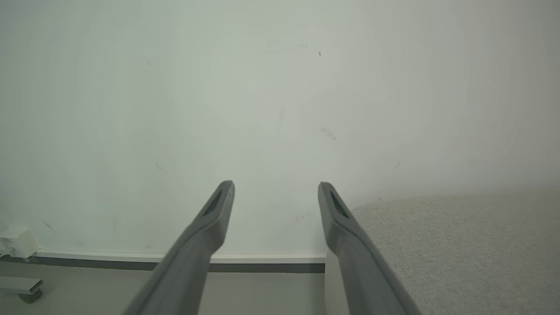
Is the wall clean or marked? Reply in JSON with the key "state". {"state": "marked"}
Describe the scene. Two grey gripper fingers reach in from the bottom edge, facing a pale wall with a few scuff marks. A light grey, fabric-like surface fills the lower right. A strip of grey floor runs along the bottom, with a white object and part of a metallic-looking item at the lower left.
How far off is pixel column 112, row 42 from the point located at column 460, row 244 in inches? 27.9 inches
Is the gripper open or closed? It's open.
